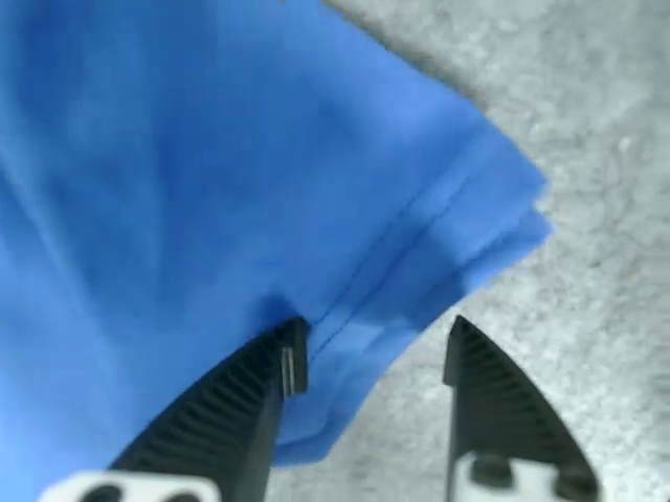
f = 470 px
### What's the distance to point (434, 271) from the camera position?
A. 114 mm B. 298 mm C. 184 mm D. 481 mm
A.

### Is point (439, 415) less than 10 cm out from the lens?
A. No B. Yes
A.

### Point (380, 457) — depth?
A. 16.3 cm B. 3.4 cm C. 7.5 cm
A.

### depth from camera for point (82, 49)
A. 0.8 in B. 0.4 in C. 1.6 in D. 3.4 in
D.

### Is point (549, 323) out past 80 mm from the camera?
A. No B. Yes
B.

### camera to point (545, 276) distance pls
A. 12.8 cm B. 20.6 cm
A.

